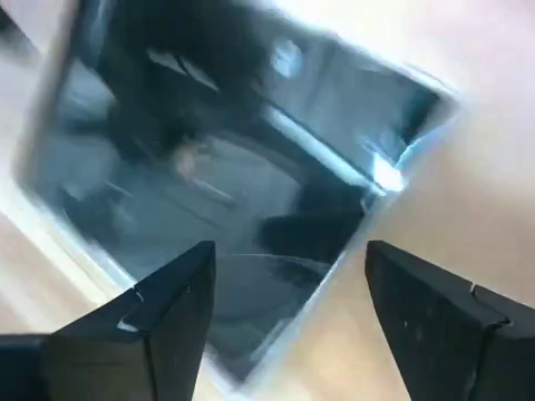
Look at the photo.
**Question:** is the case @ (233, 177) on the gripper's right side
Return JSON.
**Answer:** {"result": false}

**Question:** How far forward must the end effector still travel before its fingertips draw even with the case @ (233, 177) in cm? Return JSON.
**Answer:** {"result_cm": 3.4}

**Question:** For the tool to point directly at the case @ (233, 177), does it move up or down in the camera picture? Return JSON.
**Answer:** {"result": "up"}

